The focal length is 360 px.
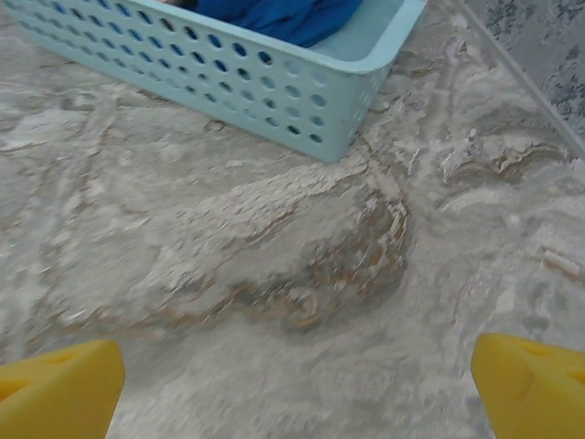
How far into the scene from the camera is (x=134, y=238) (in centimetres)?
20.7

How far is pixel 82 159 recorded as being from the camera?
0.765ft

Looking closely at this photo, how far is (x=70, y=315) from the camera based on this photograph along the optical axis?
186mm

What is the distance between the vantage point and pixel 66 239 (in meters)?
0.206

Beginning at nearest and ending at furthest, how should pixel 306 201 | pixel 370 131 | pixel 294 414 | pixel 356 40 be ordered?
pixel 294 414 < pixel 306 201 < pixel 370 131 < pixel 356 40

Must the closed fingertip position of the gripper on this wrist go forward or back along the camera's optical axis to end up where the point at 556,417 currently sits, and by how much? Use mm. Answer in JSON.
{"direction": "back", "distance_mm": 27}

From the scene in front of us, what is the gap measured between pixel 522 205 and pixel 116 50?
27.8 centimetres

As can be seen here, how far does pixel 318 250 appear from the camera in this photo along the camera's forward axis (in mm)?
204

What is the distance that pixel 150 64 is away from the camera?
0.227 m

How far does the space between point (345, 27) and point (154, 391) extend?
0.927 ft

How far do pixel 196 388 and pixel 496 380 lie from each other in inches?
5.32

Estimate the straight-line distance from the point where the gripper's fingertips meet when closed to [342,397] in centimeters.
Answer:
9.3

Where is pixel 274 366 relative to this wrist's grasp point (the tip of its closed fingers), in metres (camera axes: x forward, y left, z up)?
(0.082, 0.010, -0.037)

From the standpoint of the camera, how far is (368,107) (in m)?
0.248

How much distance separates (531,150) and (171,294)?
249 millimetres

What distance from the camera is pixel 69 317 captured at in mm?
185

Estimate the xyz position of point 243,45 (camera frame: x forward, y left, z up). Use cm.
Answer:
(17.5, 2.5, 8.6)

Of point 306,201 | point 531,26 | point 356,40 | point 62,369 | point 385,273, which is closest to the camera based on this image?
point 62,369

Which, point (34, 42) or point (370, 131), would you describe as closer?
point (370, 131)

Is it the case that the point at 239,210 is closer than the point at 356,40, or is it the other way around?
the point at 239,210

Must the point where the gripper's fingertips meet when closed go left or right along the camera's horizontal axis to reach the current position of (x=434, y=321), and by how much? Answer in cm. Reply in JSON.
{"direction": "right", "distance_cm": 7.3}

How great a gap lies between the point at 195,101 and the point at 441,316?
203 mm

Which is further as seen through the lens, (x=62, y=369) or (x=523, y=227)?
(x=523, y=227)

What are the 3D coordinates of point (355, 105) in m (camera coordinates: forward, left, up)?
(0.189, -0.033, 0.061)

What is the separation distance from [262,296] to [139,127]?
0.149 metres

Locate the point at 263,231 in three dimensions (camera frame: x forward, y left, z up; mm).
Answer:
(209, 18, -7)

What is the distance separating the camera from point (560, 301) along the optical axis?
192mm
